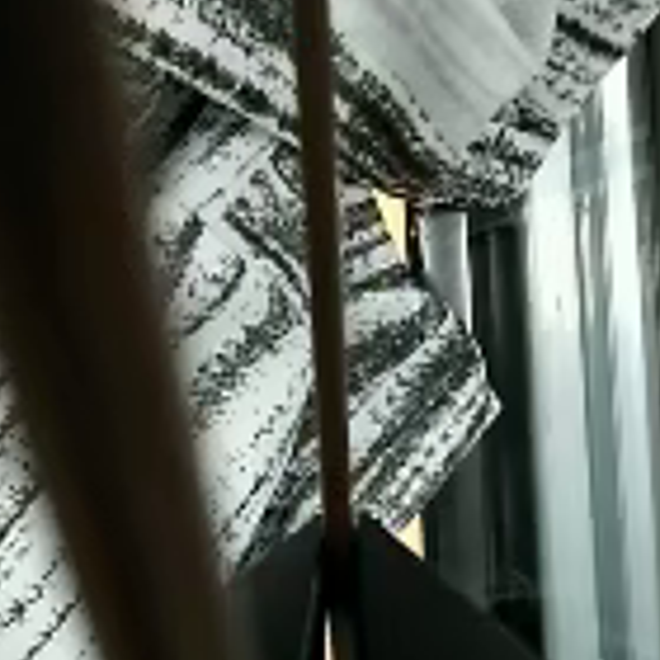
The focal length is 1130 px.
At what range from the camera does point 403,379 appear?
0.255 metres

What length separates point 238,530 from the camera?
0.227 meters

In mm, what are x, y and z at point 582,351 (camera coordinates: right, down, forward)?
(64, 5, 288)

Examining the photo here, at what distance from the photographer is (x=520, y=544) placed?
28.3cm

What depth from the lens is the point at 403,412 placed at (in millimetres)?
254

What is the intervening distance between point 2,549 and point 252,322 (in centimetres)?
6.5

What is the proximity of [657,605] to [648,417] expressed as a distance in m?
0.049

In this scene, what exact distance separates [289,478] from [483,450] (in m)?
0.067

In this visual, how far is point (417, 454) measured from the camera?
10.09 inches

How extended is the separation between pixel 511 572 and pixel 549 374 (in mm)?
51

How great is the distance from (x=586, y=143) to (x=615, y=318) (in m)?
0.045

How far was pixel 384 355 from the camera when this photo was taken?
25.2cm

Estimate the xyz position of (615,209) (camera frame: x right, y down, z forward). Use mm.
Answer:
(72, -30, 290)

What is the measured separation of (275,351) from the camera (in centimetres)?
22.7

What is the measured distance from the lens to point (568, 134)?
0.286 m

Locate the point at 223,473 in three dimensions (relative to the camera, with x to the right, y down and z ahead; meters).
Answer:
(-0.021, 0.029, 0.224)

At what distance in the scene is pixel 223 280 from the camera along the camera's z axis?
221 mm

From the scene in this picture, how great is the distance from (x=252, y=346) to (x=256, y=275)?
0.014 meters
